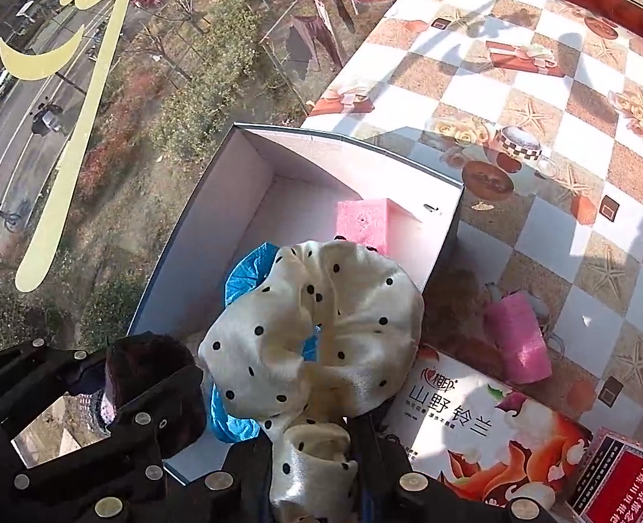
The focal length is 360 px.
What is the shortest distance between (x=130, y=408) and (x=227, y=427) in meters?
0.154

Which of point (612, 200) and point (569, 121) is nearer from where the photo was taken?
point (612, 200)

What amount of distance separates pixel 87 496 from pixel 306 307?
0.364 feet

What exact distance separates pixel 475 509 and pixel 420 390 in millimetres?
173

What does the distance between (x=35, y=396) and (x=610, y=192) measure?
47.6cm

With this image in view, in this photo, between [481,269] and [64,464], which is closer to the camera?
[64,464]

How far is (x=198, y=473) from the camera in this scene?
242 millimetres

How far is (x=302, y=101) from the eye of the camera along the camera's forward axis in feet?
3.964

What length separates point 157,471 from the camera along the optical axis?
11.1 cm

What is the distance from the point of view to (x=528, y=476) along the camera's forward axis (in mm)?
188

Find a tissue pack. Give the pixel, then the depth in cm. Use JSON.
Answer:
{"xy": [480, 435], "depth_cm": 20.8}

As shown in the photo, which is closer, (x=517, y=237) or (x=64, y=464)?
(x=64, y=464)

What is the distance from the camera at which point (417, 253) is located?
32.0cm

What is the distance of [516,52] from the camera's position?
1.151 ft

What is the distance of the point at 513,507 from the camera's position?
0.059 m

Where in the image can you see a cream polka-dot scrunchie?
[315, 328]

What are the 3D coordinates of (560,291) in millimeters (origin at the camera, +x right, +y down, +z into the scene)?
(213, 19, 275)

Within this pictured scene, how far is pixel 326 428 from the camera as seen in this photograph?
9.3 centimetres

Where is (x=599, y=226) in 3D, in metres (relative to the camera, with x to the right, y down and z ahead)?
(0.267, -0.046, 0.277)
